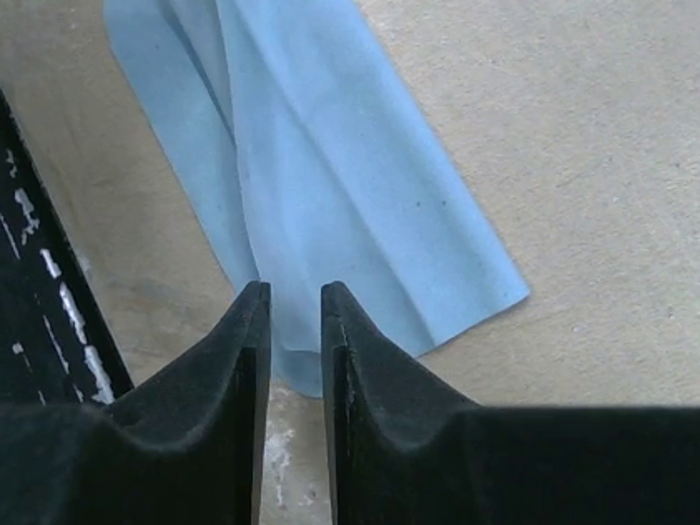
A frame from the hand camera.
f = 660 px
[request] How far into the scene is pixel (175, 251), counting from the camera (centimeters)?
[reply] 18.1 centimeters
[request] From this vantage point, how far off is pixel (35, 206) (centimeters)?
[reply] 18.6 centimeters
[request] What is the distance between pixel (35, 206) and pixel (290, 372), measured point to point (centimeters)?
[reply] 9.0 centimeters
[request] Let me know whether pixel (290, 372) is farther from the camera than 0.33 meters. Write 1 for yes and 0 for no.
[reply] 0
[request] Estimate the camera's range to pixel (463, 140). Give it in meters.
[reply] 0.171 meters
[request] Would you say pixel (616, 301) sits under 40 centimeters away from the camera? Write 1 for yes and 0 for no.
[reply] 1
